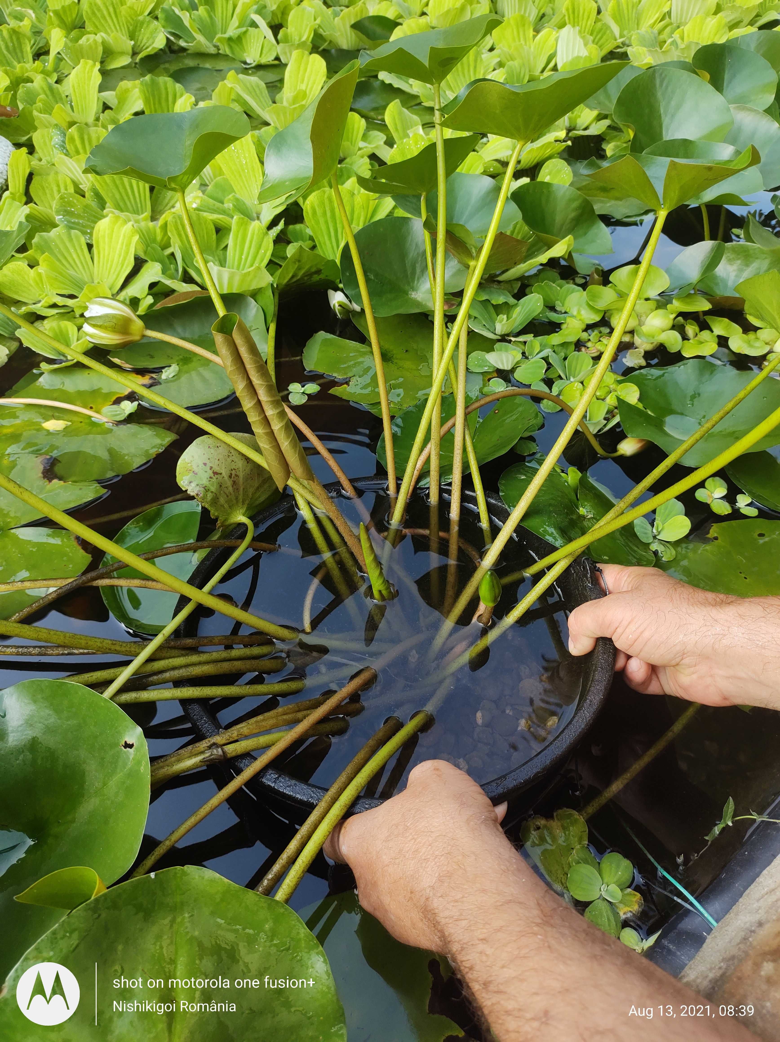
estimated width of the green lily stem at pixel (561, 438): 0.9cm
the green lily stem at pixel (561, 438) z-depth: 56.0cm
